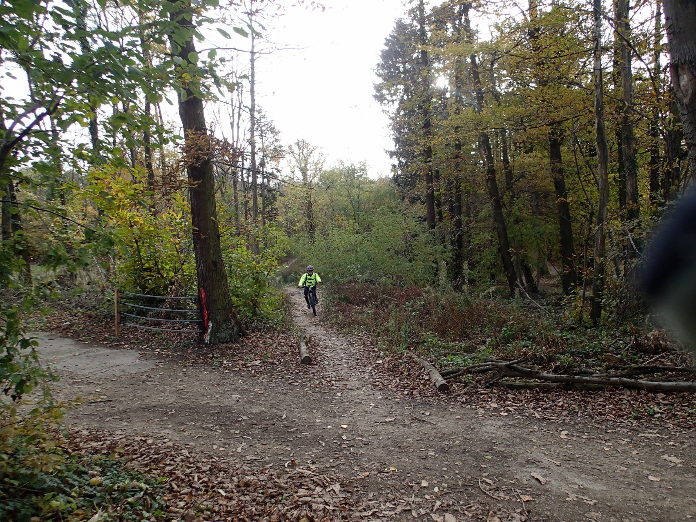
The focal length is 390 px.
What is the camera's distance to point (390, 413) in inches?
233

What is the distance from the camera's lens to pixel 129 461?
4.00 metres

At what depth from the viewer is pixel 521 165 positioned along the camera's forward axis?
16453mm

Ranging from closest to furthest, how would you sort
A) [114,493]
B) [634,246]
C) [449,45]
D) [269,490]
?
[114,493] < [269,490] < [634,246] < [449,45]

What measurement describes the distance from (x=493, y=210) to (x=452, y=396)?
1160 cm

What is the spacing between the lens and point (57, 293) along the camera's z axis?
292 centimetres

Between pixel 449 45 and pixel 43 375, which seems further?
pixel 449 45

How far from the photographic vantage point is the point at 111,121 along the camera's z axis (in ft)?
10.2

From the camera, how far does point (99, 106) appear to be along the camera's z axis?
10.00 ft

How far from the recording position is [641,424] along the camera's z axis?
499 centimetres

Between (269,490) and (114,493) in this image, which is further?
(269,490)

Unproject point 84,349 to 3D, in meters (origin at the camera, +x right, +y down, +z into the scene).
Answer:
(-5.85, 1.97, 8.73)

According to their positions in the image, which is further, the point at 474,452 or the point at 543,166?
the point at 543,166

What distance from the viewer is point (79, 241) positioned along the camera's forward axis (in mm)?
3035

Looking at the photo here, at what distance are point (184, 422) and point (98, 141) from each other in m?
3.75

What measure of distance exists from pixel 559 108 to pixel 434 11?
858 cm

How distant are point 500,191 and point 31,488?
1781 centimetres

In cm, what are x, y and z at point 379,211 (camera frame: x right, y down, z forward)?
(154, -244, 1947)

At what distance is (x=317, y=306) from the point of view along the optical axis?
1773 cm

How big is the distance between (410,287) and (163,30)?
12.4 metres

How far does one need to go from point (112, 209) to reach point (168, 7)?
621 cm

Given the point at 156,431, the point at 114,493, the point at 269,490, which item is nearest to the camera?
the point at 114,493

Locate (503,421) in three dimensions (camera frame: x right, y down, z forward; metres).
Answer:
(2.13, 2.19, 5.38)
